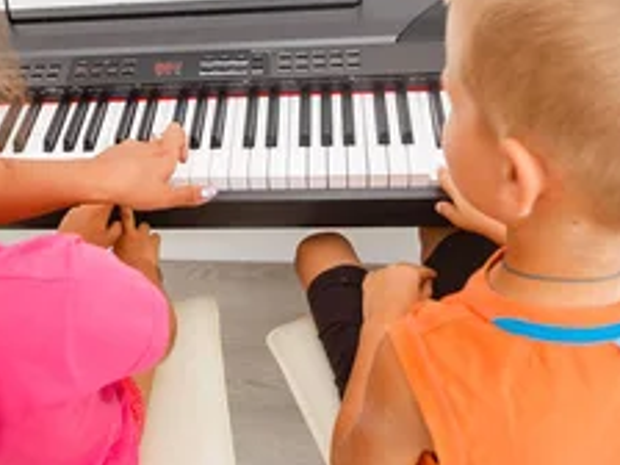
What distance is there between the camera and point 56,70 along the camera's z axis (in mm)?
1235

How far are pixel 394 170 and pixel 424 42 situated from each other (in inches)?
8.7

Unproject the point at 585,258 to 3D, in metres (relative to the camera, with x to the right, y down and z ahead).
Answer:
(0.24, 0.02, 0.81)

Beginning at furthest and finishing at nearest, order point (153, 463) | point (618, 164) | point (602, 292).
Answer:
point (153, 463) → point (602, 292) → point (618, 164)

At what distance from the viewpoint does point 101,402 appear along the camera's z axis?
989mm

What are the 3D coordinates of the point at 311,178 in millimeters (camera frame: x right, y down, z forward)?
(0, -71, 1134)

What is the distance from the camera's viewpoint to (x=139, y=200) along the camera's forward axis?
113cm

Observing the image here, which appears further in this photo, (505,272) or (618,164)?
(505,272)

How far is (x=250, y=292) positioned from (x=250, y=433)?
35 centimetres

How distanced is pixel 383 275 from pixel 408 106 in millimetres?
231

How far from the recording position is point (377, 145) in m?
1.16

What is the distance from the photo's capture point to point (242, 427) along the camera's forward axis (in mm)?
1798

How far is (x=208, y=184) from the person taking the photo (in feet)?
3.76

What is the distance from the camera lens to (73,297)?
827 millimetres

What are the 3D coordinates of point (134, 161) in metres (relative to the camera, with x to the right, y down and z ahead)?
(-0.23, -0.09, 1.14)

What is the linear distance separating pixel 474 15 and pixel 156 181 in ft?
1.70

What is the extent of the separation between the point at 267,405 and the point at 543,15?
128 cm

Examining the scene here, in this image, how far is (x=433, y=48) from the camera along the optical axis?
1231 millimetres

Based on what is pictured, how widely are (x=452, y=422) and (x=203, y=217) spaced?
46 centimetres

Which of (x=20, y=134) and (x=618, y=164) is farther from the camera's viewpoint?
(x=20, y=134)

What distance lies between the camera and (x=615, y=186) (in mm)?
732

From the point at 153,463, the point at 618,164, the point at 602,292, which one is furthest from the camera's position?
the point at 153,463

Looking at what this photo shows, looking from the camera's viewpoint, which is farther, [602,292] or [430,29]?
[430,29]
